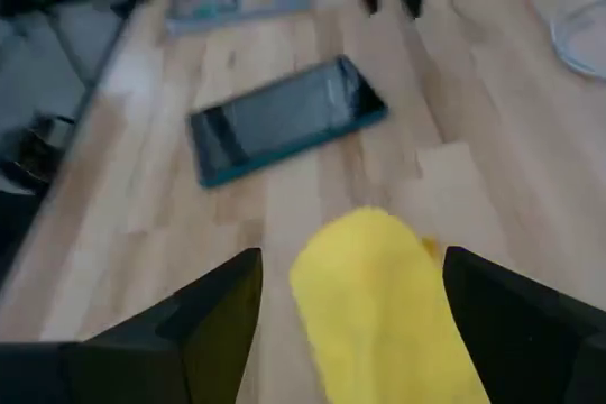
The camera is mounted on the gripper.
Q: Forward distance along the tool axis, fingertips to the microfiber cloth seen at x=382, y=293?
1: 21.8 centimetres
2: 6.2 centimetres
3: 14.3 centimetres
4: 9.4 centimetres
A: 4
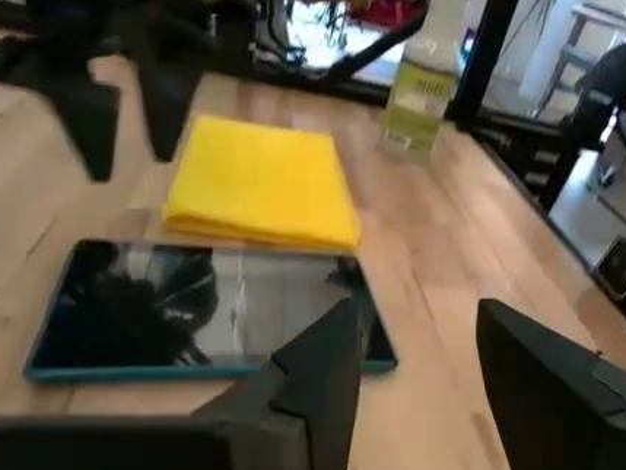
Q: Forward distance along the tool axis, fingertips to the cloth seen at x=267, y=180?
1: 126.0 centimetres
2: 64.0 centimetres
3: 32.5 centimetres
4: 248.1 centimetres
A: 3
